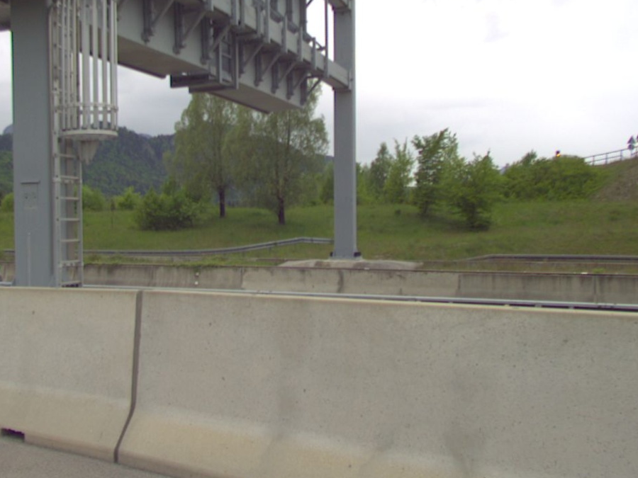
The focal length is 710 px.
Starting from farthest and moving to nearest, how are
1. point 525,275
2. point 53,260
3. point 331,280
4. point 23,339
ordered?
point 331,280, point 525,275, point 53,260, point 23,339

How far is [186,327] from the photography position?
4642mm

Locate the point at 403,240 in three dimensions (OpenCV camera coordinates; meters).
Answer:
(5.40, 0.07, 48.08)

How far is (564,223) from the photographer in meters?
54.1

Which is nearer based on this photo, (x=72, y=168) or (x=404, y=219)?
(x=72, y=168)

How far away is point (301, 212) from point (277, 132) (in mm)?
13175

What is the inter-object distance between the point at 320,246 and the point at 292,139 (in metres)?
12.9

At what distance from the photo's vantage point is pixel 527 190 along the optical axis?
61400 mm

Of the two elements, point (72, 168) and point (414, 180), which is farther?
point (414, 180)

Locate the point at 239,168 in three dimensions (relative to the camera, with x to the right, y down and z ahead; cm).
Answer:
(-588, -502, 5113)

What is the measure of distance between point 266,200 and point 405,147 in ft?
60.1

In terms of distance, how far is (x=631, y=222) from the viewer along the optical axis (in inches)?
2087

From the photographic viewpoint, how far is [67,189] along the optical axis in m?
9.30

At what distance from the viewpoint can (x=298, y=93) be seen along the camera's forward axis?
20582mm

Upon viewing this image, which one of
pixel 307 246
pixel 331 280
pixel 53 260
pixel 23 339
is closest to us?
pixel 23 339

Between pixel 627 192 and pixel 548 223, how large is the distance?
9.62 metres

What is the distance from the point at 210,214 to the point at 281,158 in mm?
14486

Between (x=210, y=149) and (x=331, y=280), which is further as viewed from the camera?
(x=210, y=149)

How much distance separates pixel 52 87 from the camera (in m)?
9.02

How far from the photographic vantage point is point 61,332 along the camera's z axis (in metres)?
5.22

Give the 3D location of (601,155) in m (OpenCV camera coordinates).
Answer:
(26.77, -7.87, 73.13)

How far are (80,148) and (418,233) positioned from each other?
4274 centimetres

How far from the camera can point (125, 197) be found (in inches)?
2742
